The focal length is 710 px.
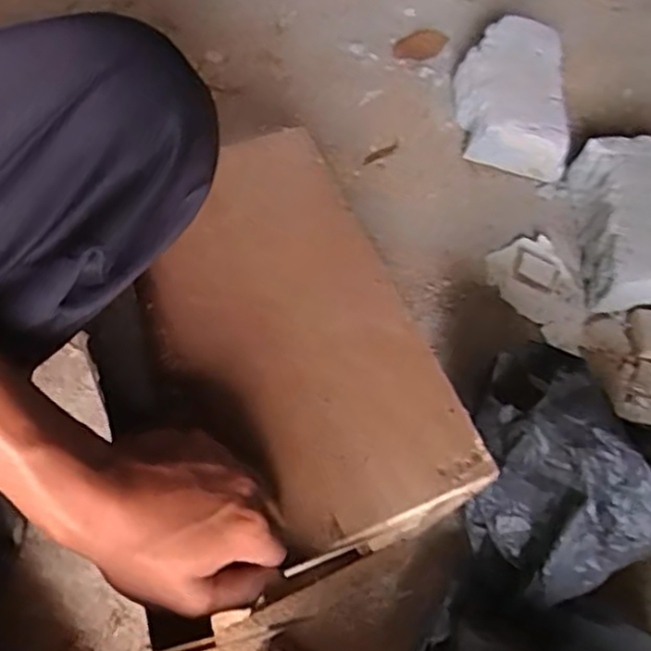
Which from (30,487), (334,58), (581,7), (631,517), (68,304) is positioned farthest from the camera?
(581,7)

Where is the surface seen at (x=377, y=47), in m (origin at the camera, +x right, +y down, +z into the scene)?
(0.068, -0.370, 0.951)

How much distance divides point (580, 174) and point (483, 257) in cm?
16.7

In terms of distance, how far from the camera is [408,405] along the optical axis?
48.9cm

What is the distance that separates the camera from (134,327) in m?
0.44

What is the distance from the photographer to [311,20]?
965 millimetres

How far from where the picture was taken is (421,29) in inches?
38.68

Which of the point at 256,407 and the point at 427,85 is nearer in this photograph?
the point at 256,407

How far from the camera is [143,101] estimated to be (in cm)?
33.3

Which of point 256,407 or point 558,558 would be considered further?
point 558,558

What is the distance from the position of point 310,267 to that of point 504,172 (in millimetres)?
433

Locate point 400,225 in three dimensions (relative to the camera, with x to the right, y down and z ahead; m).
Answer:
(0.085, -0.116, 0.830)

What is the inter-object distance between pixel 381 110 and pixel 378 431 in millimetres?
533

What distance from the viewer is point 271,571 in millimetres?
394

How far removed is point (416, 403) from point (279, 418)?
0.310 ft

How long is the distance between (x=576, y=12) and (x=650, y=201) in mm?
409

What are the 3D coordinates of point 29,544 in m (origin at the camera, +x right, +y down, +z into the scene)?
(-0.260, 0.192, 0.614)

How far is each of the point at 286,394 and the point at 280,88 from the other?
1.883 ft

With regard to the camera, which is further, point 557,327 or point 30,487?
point 557,327

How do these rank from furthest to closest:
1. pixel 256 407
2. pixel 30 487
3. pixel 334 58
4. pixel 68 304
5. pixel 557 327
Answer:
1. pixel 334 58
2. pixel 557 327
3. pixel 256 407
4. pixel 68 304
5. pixel 30 487

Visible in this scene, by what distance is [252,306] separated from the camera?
511mm

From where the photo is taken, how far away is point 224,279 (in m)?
0.52

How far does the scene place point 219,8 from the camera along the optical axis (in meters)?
0.96
